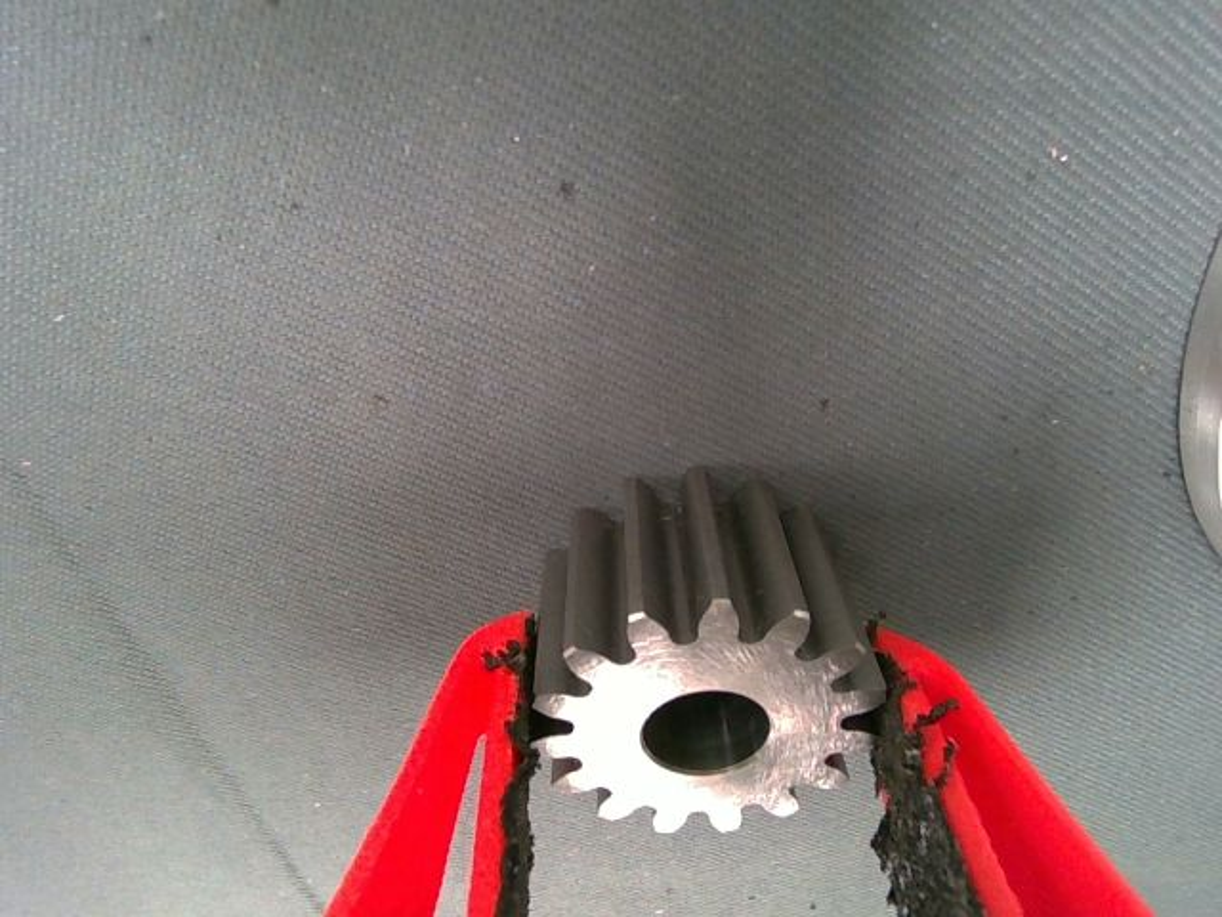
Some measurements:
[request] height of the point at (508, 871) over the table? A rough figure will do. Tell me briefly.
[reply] It's 47 millimetres up.
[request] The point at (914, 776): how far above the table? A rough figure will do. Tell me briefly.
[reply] It's 39 millimetres up.
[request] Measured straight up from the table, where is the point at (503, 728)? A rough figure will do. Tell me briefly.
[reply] It's 34 millimetres up.
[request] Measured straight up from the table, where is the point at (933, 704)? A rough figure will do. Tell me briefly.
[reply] It's 33 millimetres up.
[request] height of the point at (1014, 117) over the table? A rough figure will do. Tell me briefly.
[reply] It's 0 millimetres up.
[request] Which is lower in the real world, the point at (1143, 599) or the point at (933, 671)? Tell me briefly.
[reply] It's the point at (1143, 599).
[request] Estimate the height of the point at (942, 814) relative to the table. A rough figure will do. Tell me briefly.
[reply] Its height is 44 millimetres.
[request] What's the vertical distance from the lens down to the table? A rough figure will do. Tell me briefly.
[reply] The camera is at 83 millimetres.
